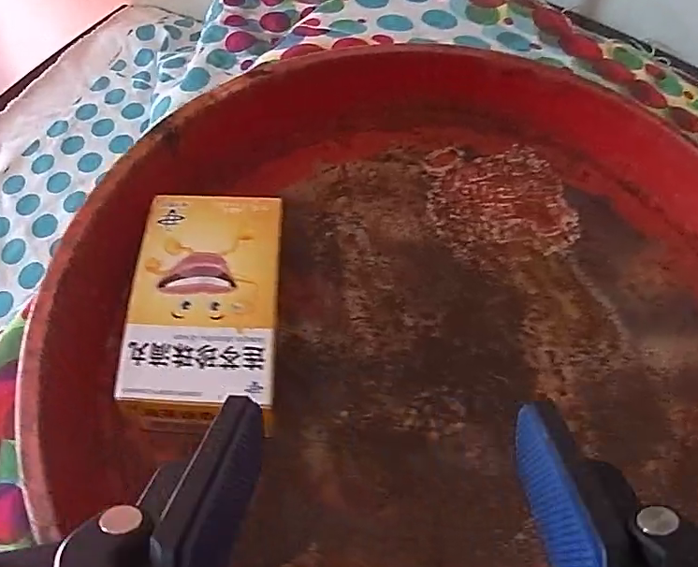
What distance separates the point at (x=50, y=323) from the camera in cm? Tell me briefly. The point at (x=50, y=323) sits about 17.5 centimetres away.
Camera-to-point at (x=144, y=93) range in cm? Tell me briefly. Close to 52.5 centimetres.
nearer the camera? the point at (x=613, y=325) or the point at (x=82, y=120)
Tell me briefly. the point at (x=613, y=325)
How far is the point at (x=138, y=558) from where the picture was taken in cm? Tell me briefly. About 7.2 centimetres.
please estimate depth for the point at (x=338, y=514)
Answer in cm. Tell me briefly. Close to 18.5 centimetres.
